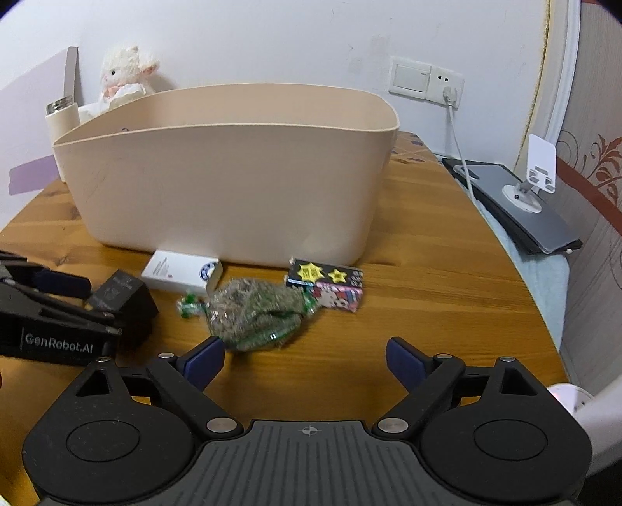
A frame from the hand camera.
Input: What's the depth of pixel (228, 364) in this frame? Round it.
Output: 0.17 m
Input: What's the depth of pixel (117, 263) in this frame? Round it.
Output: 0.23 m
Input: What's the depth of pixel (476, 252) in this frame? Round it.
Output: 0.27 m
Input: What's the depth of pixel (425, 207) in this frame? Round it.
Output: 0.33 m
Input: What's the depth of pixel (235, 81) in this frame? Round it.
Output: 0.53 m
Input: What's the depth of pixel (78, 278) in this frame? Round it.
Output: 0.18 m
